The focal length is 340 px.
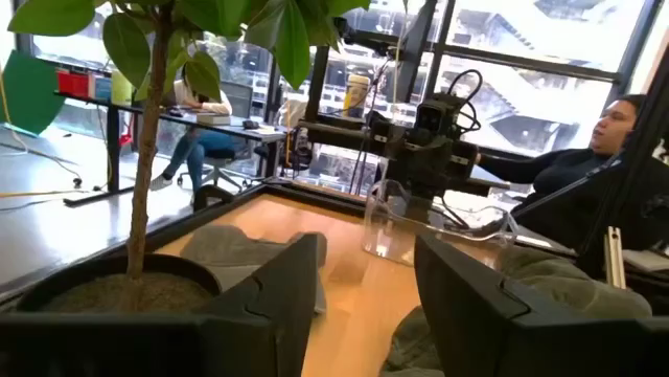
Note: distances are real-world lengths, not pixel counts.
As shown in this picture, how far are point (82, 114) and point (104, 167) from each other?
0.909 metres

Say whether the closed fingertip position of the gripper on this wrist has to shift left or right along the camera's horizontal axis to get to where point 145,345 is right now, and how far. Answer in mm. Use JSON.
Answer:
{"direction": "left", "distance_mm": 30}

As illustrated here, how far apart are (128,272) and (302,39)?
22.5 centimetres

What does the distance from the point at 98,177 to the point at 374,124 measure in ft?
11.213

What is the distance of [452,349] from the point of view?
80mm

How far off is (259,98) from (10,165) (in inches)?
90.42

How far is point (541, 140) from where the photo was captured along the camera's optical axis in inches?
120.64

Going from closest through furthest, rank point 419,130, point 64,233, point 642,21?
point 419,130 < point 64,233 < point 642,21

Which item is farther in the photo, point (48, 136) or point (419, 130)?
point (48, 136)

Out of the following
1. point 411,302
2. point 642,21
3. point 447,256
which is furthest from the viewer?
point 642,21

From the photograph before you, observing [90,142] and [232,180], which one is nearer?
[232,180]

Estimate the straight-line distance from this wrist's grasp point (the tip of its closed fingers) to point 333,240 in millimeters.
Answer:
535

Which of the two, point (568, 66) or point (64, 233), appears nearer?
point (64, 233)

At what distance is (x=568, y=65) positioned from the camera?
2.873 m

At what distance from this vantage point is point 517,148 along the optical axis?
3119 millimetres

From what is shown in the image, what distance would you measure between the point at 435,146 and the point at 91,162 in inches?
152.93

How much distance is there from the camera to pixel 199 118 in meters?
2.278

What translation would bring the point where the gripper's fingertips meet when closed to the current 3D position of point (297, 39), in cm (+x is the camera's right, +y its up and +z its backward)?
(-3.4, 11.1, -9.4)

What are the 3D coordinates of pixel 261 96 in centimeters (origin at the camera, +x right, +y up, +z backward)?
(-80.5, 100.8, -359.0)

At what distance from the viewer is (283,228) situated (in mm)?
643

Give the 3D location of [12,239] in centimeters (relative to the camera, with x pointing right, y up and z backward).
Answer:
(-188.6, -27.3, -194.2)

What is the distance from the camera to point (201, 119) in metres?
2.257

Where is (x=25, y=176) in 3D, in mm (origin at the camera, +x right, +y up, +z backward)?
(-2632, 131, -2825)

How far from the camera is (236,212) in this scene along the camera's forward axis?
678mm

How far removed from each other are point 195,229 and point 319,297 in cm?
25.8

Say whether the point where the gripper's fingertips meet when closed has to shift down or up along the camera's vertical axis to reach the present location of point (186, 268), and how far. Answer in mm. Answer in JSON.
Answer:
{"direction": "down", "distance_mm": 48}

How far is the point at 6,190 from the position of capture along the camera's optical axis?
252.5cm
